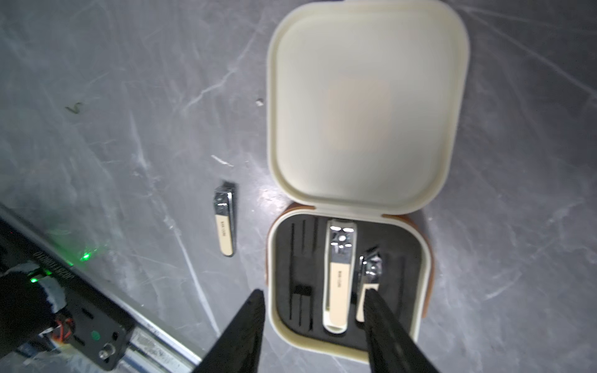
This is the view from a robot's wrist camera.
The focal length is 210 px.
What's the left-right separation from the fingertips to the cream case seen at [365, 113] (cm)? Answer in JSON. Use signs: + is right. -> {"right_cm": 4.0}
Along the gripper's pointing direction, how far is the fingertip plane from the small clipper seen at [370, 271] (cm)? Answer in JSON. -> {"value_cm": 4.0}
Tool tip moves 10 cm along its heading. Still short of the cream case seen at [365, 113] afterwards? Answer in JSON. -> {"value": false}
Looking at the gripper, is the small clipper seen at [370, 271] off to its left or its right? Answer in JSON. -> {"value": "right"}
